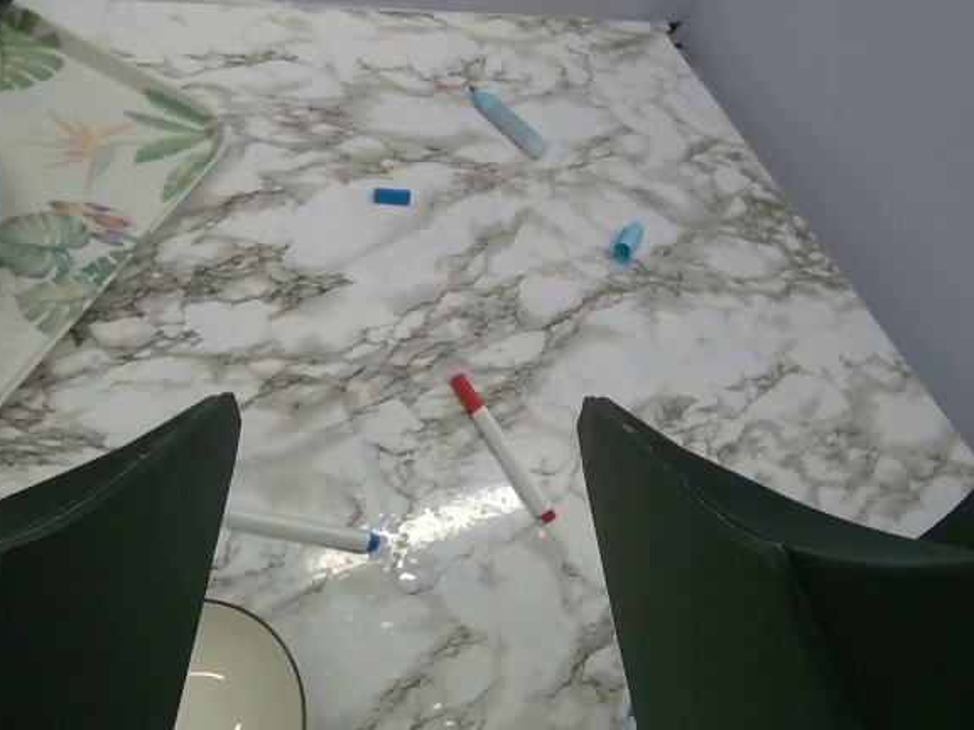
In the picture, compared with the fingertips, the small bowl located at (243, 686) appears lower.
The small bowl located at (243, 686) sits 0.244 meters from the gripper's fingertips.
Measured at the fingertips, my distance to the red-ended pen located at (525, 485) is 0.342 meters.
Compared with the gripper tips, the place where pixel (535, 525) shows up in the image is lower.
